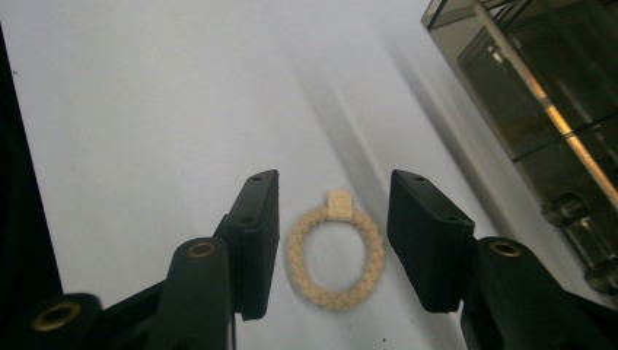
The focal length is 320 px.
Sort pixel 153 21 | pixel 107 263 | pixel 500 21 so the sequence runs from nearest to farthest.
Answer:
pixel 107 263 < pixel 500 21 < pixel 153 21

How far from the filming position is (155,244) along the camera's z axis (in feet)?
0.552

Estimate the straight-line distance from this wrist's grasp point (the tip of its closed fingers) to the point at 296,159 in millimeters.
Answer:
84

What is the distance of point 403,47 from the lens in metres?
0.232

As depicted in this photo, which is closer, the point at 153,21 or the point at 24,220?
the point at 24,220

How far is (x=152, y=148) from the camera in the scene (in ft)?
0.606

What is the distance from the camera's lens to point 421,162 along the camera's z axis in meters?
0.204

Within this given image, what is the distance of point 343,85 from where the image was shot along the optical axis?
8.47 inches

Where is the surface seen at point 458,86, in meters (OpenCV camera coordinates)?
(0.108, -0.063, 0.227)

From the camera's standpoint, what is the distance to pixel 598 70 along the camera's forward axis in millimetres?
155

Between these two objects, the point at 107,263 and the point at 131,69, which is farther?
the point at 131,69

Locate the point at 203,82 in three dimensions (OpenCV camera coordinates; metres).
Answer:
(-0.067, -0.059, 0.202)

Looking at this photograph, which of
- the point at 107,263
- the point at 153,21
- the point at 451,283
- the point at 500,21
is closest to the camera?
the point at 451,283

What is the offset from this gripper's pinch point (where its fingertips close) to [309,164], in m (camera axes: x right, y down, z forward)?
(-0.008, -0.013, 0.082)

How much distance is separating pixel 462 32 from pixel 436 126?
81 mm

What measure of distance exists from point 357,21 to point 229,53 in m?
0.098

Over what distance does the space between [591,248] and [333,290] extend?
0.112m

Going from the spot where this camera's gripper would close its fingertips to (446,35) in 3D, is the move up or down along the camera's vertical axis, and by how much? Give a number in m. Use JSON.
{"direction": "up", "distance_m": 0.071}

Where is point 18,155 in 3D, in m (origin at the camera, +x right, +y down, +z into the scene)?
(-0.161, -0.011, 0.174)

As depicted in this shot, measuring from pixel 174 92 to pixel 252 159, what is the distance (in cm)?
6.6

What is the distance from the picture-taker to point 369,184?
0.638 feet

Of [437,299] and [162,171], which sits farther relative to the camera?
[162,171]

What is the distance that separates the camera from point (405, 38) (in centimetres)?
23.5

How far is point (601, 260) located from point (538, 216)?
4.19 inches

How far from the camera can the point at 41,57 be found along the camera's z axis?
0.194 m

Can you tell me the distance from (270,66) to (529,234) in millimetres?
198

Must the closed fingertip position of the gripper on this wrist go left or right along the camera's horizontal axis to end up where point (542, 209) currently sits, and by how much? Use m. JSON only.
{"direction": "right", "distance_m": 0.077}
